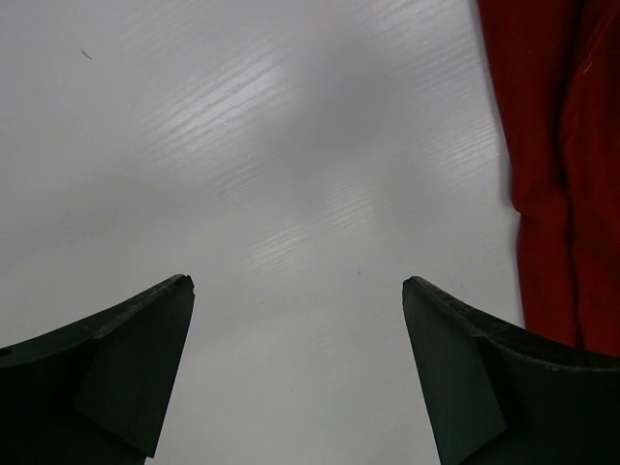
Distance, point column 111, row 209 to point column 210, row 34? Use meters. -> 0.136 m
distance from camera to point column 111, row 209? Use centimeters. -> 26.5 cm
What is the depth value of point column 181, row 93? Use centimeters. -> 23.7 cm
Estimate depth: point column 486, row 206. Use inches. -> 10.6 in
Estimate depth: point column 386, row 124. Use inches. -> 9.7 in
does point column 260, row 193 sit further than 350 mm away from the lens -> Nope
